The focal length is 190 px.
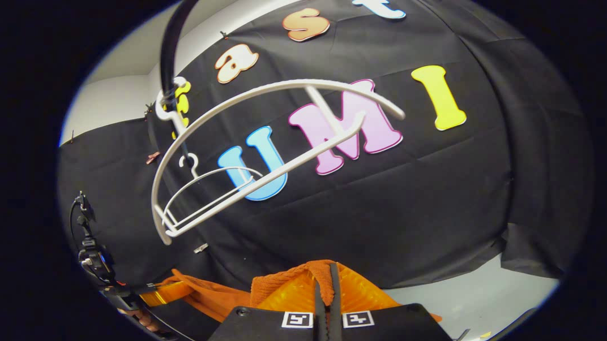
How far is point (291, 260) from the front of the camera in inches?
32.93

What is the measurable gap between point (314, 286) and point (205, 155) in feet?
3.00

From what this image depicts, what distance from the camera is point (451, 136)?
0.53 metres

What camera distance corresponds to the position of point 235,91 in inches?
28.50

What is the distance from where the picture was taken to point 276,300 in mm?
75

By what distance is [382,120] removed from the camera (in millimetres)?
599

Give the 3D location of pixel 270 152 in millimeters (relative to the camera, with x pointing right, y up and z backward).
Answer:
(-136, 83, -744)

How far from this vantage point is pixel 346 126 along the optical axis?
63.8 centimetres

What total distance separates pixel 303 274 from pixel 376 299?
2.13 inches

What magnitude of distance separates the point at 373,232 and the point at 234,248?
0.73 metres

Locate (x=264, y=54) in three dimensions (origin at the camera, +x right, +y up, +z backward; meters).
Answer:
(-0.199, 0.600, -0.656)

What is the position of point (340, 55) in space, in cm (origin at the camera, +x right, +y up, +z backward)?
(12.7, 52.9, -58.3)

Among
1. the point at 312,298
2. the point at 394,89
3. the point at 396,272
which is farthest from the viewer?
the point at 396,272

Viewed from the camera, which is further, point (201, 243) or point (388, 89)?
point (201, 243)

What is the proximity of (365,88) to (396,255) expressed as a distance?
859 millimetres

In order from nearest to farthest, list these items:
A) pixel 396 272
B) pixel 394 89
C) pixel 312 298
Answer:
pixel 312 298
pixel 394 89
pixel 396 272

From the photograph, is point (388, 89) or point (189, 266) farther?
point (189, 266)

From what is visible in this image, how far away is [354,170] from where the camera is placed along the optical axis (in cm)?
66.4

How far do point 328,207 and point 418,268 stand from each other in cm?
66.9

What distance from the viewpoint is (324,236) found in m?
0.76

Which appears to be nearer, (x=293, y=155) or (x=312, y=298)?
(x=312, y=298)

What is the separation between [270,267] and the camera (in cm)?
89.1

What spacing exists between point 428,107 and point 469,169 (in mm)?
353
